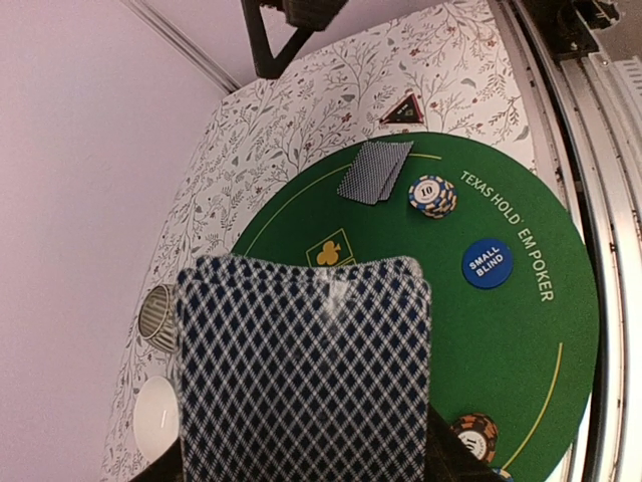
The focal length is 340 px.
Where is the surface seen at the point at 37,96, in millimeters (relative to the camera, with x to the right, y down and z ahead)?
(-548, -272, 472)

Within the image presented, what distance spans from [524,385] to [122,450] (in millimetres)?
637

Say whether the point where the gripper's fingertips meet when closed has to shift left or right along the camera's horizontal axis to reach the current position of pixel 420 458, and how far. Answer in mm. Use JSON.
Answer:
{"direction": "right", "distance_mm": 21}

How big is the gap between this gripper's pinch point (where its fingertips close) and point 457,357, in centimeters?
21.5

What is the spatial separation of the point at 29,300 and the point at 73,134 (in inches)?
13.09

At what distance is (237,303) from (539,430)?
267 millimetres

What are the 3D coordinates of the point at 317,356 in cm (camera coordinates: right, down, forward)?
(0.0, 2.3, 6.3)

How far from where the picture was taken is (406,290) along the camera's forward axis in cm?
7.2

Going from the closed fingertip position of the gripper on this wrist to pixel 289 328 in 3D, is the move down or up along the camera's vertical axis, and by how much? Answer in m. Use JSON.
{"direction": "up", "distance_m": 0.034}

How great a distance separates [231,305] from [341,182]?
386 millimetres

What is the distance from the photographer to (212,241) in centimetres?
56.1

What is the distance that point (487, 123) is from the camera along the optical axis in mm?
351

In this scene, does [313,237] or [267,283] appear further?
[313,237]

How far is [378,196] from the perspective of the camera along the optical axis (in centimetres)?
38.9

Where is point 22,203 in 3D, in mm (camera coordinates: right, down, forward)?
(-534, -60, 455)

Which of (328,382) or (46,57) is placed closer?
(328,382)

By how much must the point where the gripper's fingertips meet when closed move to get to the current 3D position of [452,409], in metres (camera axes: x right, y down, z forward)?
(0.112, 0.092, 0.153)

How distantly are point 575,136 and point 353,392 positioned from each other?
365 mm

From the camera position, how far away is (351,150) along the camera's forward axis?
0.457 meters

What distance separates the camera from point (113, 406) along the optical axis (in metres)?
0.540

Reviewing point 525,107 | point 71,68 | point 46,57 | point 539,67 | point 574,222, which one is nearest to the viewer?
point 574,222

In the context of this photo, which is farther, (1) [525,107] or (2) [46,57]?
(2) [46,57]

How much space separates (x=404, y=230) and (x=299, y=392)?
311 mm

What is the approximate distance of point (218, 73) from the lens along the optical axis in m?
0.837

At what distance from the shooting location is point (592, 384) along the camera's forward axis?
7.48 inches

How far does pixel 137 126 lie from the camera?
26.26 inches

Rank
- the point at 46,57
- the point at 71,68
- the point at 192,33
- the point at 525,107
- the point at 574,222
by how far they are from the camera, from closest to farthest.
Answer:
the point at 574,222, the point at 525,107, the point at 46,57, the point at 71,68, the point at 192,33
